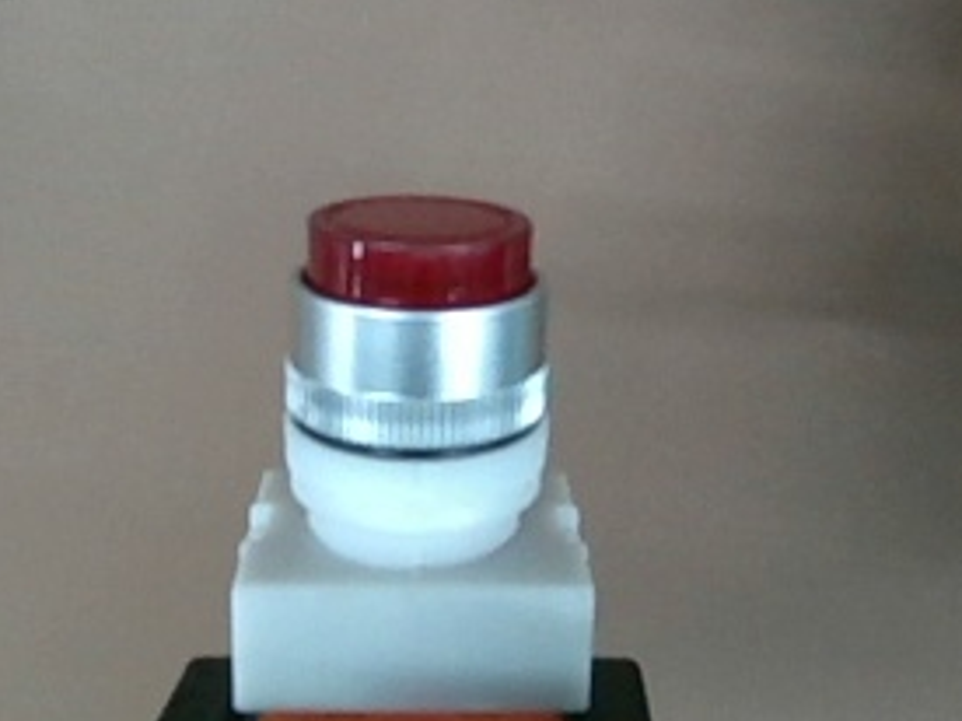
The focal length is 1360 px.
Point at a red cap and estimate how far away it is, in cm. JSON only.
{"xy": [386, 253], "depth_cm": 13.9}
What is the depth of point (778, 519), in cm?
47.3
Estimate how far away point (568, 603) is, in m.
0.143
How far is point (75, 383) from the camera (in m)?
0.448
